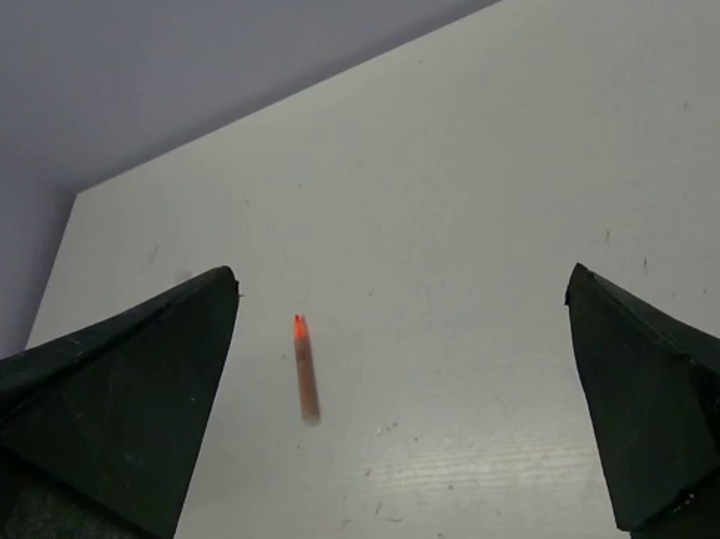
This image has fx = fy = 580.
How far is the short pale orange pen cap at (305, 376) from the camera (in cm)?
55.4
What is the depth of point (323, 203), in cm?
61.6
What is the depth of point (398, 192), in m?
0.566
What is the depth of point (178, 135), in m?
0.827
